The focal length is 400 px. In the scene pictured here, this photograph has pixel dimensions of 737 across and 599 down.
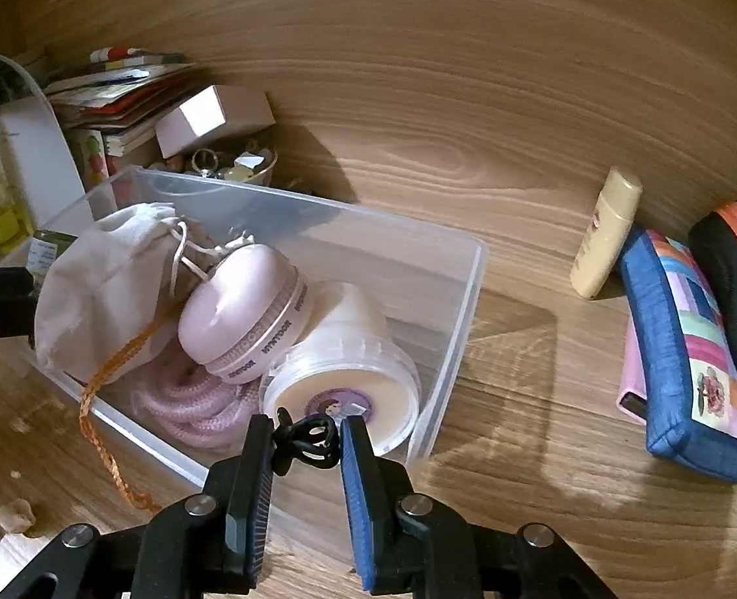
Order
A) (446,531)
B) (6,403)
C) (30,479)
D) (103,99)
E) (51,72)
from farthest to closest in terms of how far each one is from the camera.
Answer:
(51,72) → (103,99) → (6,403) → (30,479) → (446,531)

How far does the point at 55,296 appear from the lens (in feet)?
0.412

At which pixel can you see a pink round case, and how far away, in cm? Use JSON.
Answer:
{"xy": [243, 315], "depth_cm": 14.8}

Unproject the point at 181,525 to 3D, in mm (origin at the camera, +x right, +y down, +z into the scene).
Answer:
(-34, 42, 61)

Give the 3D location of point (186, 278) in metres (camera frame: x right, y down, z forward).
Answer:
(-0.077, -0.010, 0.158)

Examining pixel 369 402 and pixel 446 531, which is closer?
pixel 446 531

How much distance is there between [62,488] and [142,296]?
0.404ft

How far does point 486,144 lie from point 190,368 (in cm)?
26.1

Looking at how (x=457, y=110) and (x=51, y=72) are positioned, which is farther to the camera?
(x=51, y=72)

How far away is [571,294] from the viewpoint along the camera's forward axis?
0.956 feet

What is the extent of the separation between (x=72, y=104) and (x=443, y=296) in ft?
0.970

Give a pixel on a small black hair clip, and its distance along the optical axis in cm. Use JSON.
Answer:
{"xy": [305, 439], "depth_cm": 11.4}

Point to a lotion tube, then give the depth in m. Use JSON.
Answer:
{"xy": [605, 237], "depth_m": 0.249}

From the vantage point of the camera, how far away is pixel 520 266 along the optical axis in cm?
31.1

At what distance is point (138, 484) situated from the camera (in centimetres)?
16.2

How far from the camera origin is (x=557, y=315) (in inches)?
10.71

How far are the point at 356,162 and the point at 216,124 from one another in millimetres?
123

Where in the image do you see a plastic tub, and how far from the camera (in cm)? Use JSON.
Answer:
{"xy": [342, 393], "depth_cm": 15.6}

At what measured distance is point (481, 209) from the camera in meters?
0.325

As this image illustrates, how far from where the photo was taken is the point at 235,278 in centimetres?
15.3

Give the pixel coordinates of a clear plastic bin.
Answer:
(459, 315)

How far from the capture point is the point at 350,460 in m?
0.096
